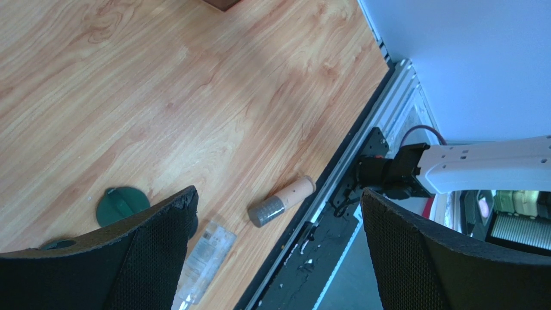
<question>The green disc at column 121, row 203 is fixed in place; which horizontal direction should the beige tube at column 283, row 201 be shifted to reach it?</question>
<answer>left</answer>
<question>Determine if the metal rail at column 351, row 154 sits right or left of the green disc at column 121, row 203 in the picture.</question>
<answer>right</answer>
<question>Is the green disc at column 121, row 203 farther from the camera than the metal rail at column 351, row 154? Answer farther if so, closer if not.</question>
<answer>closer</answer>
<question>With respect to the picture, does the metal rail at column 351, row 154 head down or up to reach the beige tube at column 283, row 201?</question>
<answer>down</answer>
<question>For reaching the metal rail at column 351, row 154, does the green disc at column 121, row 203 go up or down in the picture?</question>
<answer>up</answer>
